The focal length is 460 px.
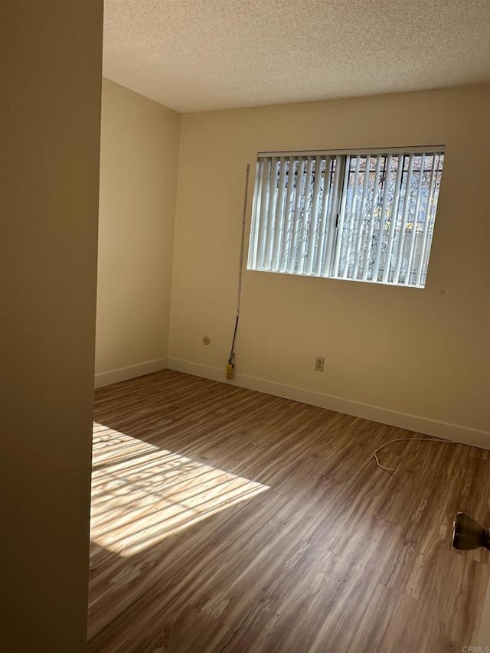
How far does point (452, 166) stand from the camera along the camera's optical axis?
329 centimetres

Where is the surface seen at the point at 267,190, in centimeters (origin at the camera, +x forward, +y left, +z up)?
(411, -20, 122)

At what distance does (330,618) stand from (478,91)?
3.32 meters

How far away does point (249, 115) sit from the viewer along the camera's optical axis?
4102 millimetres

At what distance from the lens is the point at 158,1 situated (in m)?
2.39

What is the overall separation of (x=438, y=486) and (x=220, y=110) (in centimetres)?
358

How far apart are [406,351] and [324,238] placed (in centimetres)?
115

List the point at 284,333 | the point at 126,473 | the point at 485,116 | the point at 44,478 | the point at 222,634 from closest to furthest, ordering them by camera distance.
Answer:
the point at 44,478, the point at 222,634, the point at 126,473, the point at 485,116, the point at 284,333

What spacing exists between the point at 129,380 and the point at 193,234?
1550 millimetres

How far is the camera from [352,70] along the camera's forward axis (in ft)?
10.1

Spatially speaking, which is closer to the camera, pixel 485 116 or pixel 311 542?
pixel 311 542

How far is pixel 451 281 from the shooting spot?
337cm

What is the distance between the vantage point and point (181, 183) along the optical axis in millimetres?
4574

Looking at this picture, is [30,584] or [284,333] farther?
[284,333]

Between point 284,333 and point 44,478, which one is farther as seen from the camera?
point 284,333

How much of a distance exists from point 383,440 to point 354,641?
1921 millimetres

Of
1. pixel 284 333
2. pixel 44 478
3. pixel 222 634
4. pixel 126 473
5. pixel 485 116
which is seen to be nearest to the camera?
pixel 44 478

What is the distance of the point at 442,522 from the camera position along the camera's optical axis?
236 cm

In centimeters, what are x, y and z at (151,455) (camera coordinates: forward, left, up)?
(281, 57, -79)

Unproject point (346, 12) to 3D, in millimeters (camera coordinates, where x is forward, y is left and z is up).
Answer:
(2352, -519, 1606)

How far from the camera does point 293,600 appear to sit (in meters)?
1.73

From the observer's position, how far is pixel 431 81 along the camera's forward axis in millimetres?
3152

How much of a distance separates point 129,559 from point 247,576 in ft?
1.59
